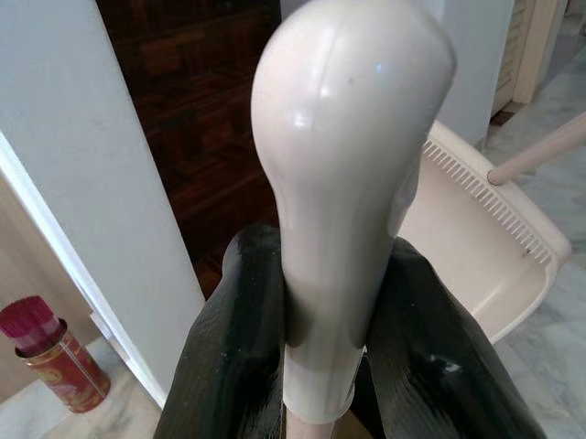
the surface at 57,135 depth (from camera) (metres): 0.43
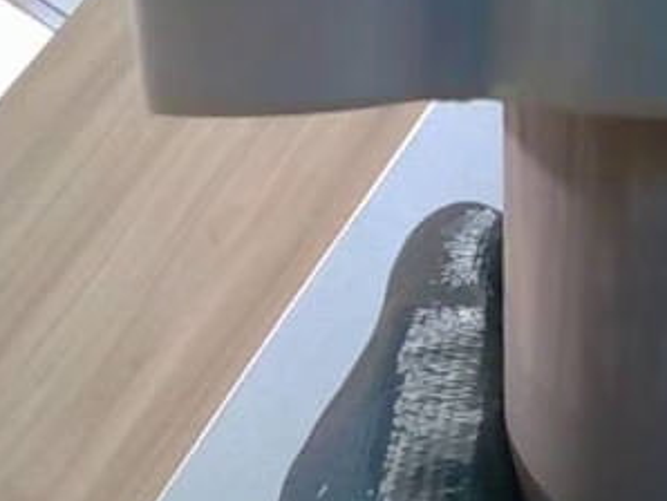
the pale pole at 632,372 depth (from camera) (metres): 0.05
